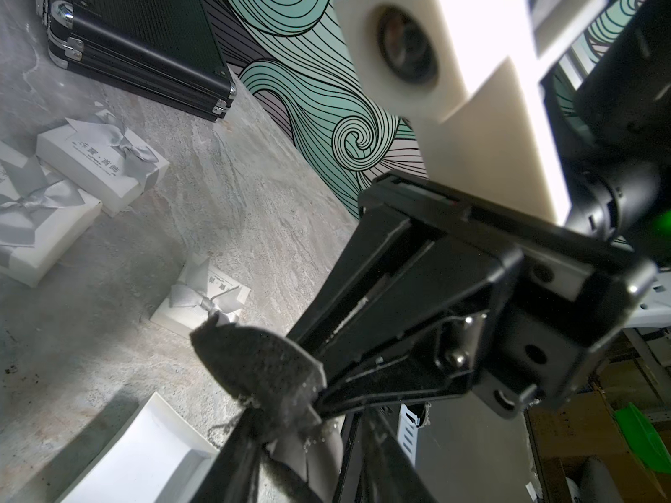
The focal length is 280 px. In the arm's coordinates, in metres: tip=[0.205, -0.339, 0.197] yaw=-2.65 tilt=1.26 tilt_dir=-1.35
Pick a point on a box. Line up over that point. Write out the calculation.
Box: pixel (18, 243)
Spot straight below the gripper: (149, 466)
Error right in the image ~ -0.131 m
Error up in the image ~ 0.105 m
Image right, in the arm's axes = (cos(yaw), sin(yaw)) = (cos(-2.65), sin(-2.65)) = (-0.882, -0.472)
Image up, in the arm's axes = (-sin(yaw), cos(yaw)) = (0.472, -0.882)
Move = error right * image right + error up * image up = -0.131 * (-0.882, -0.472) + 0.105 * (0.472, -0.882) = (0.165, -0.031) m
Target = tip + move = (0.205, -0.339) + (0.165, -0.031) = (0.370, -0.370) m
Distance to move = sqrt(0.165**2 + (-0.031)**2) = 0.168 m
Lined up to begin with (within 0.02 m)? 0.168 >= 0.02, so no
